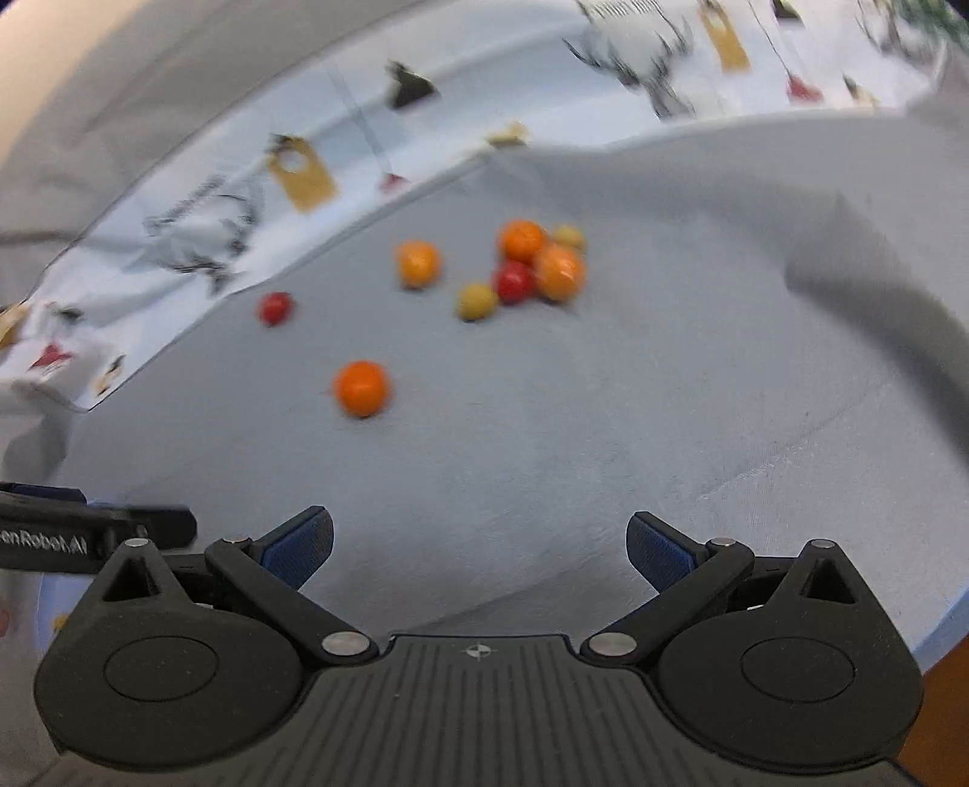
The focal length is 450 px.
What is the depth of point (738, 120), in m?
0.403
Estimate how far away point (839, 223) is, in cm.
21.8
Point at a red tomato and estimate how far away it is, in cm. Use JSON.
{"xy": [513, 283], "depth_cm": 31.0}
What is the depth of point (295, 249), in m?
0.467
